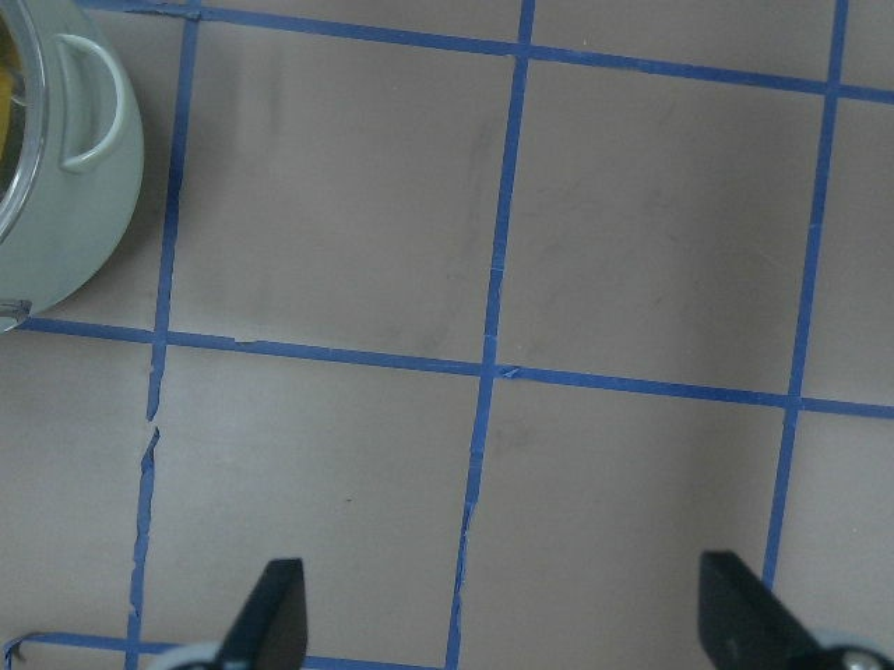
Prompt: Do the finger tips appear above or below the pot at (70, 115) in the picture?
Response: Below

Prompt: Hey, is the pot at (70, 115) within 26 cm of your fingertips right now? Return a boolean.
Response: False

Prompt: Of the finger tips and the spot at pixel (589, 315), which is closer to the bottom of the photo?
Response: The finger tips

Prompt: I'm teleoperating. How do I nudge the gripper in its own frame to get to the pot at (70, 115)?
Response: 22.0 cm left, then 15.8 cm up, then 20.5 cm forward

